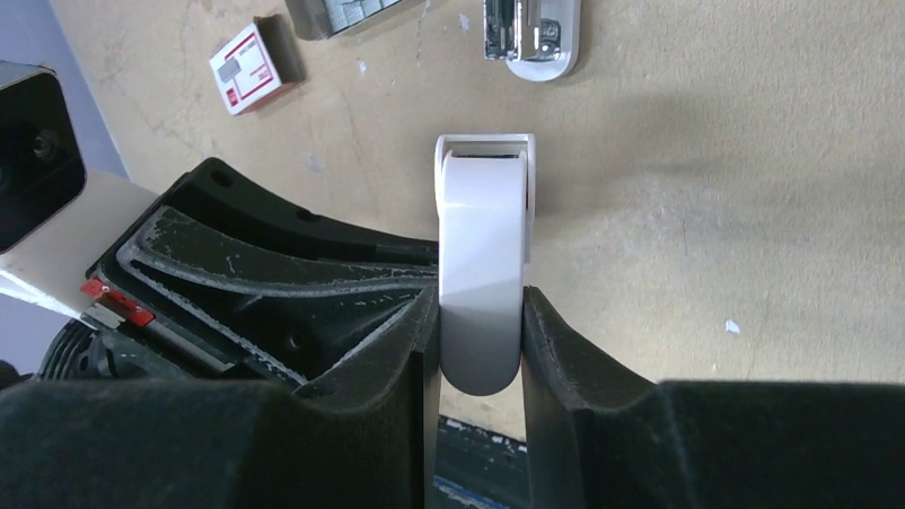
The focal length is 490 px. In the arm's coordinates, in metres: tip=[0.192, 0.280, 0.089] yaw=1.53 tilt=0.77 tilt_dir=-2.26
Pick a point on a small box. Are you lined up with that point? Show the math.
Small box: at (257, 71)
Going straight down, the gripper lands at: (598, 216)
Error right in the picture ~ -0.207 m
Error up in the picture ~ 0.046 m
Picture right, in the arm's axes = (cos(yaw), sin(yaw)) = (cos(1.53), sin(1.53)) = (0.041, 0.999)
Picture up, in the arm's axes = (-sin(yaw), cos(yaw)) = (-0.999, 0.041)
Move = error right * picture right + error up * picture up = -0.207 * (0.041, 0.999) + 0.046 * (-0.999, 0.041) = (-0.054, -0.205) m
Target = tip + move = (0.192, 0.280) + (-0.054, -0.205) = (0.138, 0.075) m
Length of the move = sqrt((-0.054)**2 + (-0.205)**2) = 0.212 m
Lined up (within 0.02 m)? 0.212 >= 0.02, so no
